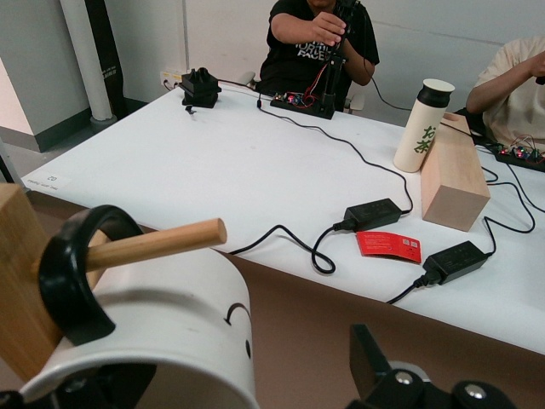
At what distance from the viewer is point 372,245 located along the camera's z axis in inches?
23.74

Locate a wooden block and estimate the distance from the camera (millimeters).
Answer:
[453,174], 672 millimeters

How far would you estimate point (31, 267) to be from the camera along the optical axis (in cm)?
12.7

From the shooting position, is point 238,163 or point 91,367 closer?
point 91,367

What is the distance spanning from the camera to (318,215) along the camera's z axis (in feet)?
2.188

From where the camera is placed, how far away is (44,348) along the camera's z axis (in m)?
0.145

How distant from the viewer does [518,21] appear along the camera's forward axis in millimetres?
1536

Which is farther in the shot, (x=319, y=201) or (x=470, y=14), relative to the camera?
(x=470, y=14)

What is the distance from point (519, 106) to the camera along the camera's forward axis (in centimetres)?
101.5

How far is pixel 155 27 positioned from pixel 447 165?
6.488ft

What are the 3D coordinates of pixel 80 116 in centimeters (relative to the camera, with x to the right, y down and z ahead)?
(-122.9, -57.9, 206.3)

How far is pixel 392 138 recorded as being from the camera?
974 mm

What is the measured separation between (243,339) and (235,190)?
0.560 metres

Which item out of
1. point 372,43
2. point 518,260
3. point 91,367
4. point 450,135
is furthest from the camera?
point 372,43

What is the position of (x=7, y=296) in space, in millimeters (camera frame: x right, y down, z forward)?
(-100, 33, 121)

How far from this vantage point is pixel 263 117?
0.981m

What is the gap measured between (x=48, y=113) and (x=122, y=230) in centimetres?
216.5

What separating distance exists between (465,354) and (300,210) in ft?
1.202
